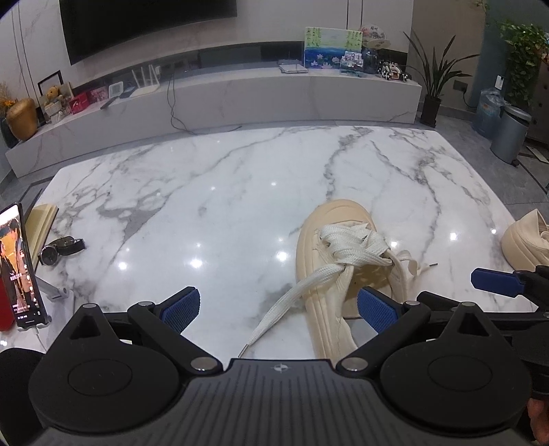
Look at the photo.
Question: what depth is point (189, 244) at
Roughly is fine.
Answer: 0.35 m

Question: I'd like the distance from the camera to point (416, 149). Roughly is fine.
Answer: 0.53 m

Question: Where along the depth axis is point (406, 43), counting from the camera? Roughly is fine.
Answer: 1.25 m

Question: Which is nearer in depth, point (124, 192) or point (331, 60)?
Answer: Point (124, 192)

